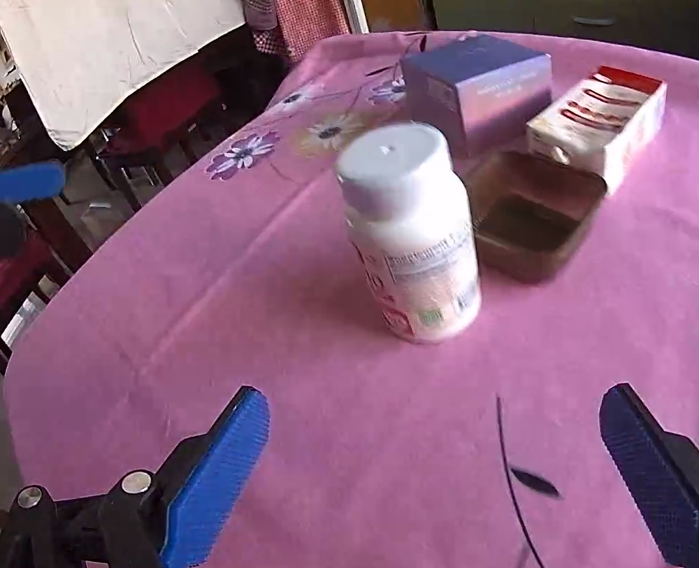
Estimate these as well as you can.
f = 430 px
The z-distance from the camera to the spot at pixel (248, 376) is 20.5 cm.
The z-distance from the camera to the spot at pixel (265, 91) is 185.9 cm.
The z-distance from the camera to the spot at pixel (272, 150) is 36.1 cm.
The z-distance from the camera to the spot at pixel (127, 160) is 152.8 cm.
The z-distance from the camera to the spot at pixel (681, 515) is 5.3 cm.
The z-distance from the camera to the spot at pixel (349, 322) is 20.8 cm.
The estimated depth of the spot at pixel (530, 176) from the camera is 21.3 cm.
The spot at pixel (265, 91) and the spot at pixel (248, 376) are 193.2 cm apart.
